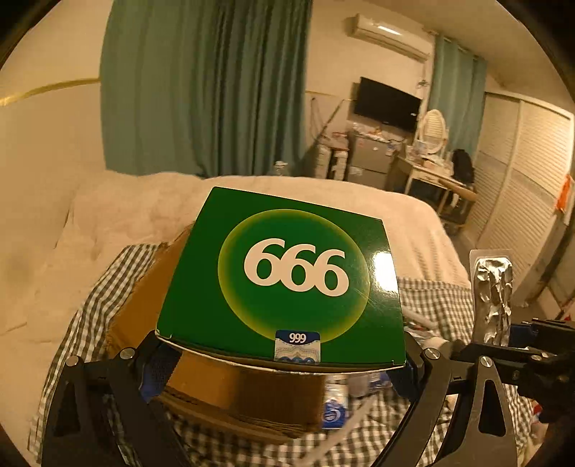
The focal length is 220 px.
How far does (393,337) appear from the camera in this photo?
0.068m

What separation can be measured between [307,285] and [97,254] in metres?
0.579

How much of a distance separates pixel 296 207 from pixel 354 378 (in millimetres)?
321

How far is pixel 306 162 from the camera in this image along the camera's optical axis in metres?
2.163

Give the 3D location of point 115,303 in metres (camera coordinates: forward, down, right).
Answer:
(0.320, 0.108, -0.305)

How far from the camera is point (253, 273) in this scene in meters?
0.075

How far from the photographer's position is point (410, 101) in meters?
1.638

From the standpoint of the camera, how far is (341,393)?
0.844 feet

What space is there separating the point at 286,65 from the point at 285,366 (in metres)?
2.402

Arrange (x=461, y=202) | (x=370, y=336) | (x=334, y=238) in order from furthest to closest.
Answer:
(x=461, y=202), (x=334, y=238), (x=370, y=336)

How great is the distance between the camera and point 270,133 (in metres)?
2.081

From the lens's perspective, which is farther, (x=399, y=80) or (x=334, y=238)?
(x=399, y=80)

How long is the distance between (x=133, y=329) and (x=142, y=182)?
645 mm

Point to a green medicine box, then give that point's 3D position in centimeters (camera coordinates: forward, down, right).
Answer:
[284,277], at (7.6, 1.1, 0.2)

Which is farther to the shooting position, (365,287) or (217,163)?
(217,163)

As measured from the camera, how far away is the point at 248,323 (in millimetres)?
65

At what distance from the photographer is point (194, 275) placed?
72 millimetres

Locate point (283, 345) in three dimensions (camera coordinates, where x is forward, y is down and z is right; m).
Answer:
(0.063, 0.030, 0.001)
